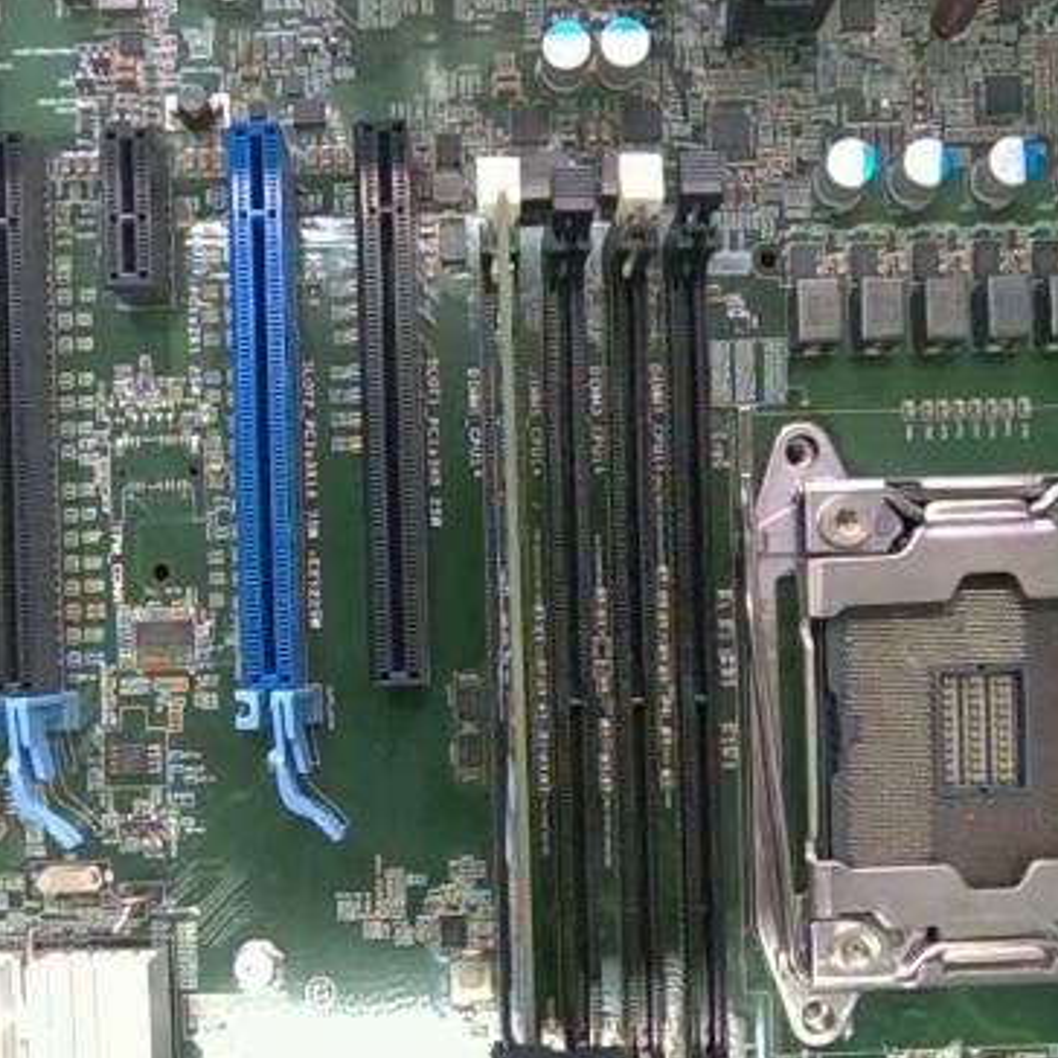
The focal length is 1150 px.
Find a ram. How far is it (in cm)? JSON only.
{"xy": [515, 591], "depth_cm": 18.6}
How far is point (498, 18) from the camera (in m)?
0.19
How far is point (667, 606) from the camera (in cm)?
18.9
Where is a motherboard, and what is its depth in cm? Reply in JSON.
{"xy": [309, 1053], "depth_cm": 19.1}
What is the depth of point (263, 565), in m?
0.18
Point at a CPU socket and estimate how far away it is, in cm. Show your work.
Pixel: (989, 716)
Edge pixels: (984, 479), (1005, 981)
Apparent span = sqrt((1005 - 984)^2 + (981 - 479)^2) = 502 px
True span: about 8.3 cm
Distance = focal length * true span / apparent span = 1150 * 8.3 / 502 = 19.0 cm
